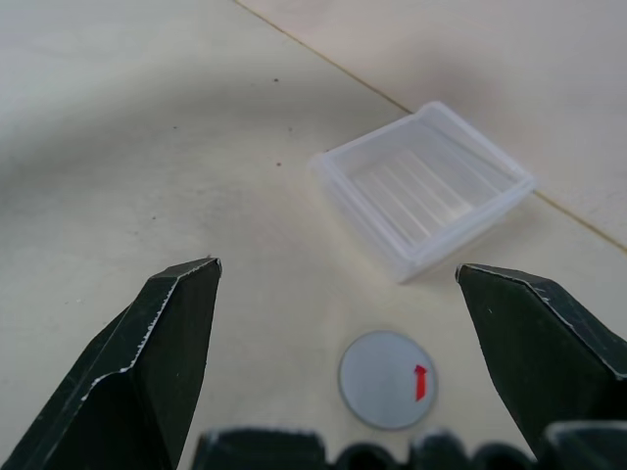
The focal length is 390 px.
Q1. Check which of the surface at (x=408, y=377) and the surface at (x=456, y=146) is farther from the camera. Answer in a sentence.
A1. The surface at (x=456, y=146) is the more distant one.

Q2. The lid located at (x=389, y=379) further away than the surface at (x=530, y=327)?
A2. yes

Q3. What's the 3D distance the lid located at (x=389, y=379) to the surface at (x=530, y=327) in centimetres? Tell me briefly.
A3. 12.0 cm or so.

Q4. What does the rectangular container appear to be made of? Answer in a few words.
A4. Translucent plastic

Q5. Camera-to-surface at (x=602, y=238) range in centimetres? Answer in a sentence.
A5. I'd say 24.1 cm.

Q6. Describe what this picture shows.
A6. Two dark gripper jaws reach in from the bottom left and right over a pale, flat surface. Between and beyond them are a round grey disc with a red arrow on it and a translucent rectangular container. A thin yellowish line crosses the surface behind the container, and a few small dark specks are scattered to the left.

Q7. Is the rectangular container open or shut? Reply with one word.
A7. Open

